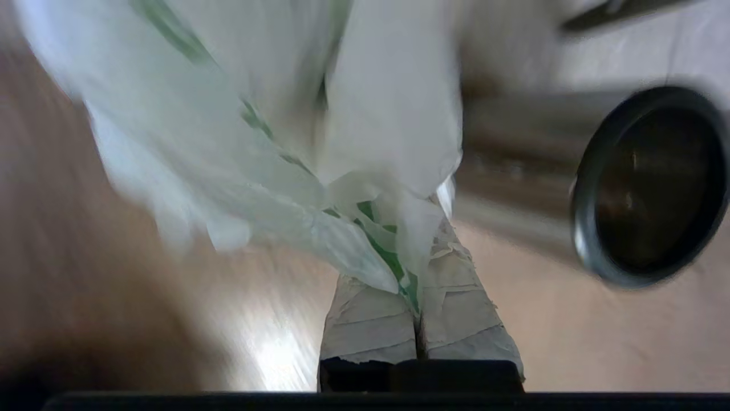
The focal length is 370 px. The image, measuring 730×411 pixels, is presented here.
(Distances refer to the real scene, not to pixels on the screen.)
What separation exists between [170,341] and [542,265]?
0.688 metres

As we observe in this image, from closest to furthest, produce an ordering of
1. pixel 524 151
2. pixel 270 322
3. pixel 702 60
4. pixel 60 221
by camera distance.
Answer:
pixel 524 151, pixel 60 221, pixel 270 322, pixel 702 60

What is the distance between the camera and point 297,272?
598mm

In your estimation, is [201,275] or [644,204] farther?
[201,275]

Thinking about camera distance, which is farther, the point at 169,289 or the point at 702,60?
the point at 702,60

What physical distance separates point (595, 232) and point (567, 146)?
8.5 centimetres

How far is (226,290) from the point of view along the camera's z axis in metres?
0.570

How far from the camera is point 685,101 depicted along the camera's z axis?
342mm

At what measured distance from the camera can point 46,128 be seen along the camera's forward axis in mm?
465

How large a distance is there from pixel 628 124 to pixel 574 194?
0.078m

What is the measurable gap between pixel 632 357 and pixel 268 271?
2.904 feet

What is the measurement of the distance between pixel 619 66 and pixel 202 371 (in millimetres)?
944

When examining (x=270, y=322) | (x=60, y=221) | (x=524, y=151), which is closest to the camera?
(x=524, y=151)

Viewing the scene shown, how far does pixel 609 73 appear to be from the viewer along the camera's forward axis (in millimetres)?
713

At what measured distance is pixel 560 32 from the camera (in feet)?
2.154

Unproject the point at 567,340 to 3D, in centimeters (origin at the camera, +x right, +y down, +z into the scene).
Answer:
(44.4, 29.2, 80.4)

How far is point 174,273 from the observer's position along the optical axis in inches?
21.39

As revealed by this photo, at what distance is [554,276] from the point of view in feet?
2.499

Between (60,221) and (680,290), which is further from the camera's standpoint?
(680,290)

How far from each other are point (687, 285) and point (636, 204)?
680mm

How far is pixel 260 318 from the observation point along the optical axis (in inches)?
23.39

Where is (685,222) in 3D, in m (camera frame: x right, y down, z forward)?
(0.354, 0.016, 0.403)

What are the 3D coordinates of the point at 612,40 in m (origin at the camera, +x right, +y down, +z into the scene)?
(0.475, -0.323, 0.702)
